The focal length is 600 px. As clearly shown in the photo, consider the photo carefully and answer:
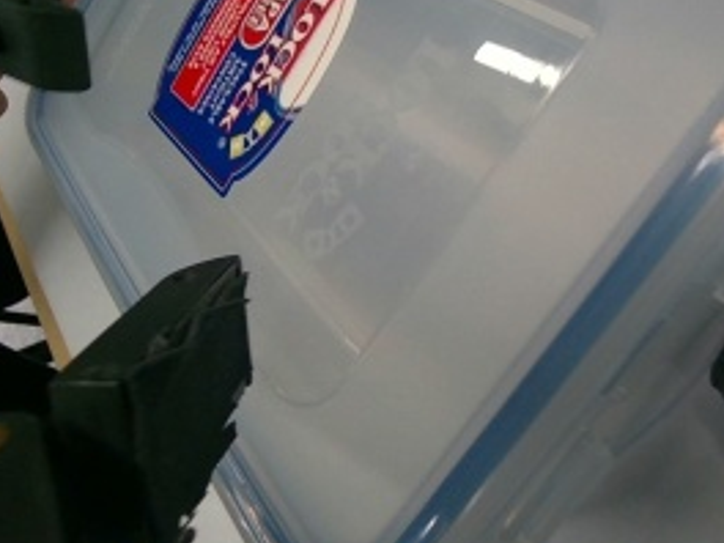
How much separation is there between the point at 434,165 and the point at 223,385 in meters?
0.045

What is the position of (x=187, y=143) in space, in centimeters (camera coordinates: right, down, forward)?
(-3.7, -2.8, 13.3)

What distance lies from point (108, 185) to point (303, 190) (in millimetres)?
68

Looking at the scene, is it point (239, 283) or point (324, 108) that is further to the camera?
point (324, 108)

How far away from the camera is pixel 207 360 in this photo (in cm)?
7.8

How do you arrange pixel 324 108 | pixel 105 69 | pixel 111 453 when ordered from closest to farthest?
1. pixel 111 453
2. pixel 324 108
3. pixel 105 69

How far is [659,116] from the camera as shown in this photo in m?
0.073

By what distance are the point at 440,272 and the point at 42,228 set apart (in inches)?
11.52

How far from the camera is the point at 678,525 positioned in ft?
0.390

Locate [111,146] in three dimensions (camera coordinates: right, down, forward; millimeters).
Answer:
(-62, -31, 155)

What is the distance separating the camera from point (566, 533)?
13.2cm

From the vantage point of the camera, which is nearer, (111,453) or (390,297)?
(111,453)

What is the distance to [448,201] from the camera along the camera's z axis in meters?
0.091

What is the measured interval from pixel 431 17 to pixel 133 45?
0.093 metres

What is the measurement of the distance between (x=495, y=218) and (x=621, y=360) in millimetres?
27

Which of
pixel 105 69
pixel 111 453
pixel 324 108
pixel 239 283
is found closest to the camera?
pixel 111 453

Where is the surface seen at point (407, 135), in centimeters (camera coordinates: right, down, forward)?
(0.8, -2.2, 9.8)

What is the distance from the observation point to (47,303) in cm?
30.6

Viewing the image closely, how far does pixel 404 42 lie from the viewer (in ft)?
0.334

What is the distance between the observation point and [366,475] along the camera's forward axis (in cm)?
9.0

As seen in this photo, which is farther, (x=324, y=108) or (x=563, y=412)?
(x=324, y=108)

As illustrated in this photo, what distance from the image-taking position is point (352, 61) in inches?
4.25

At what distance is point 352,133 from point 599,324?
0.055 m
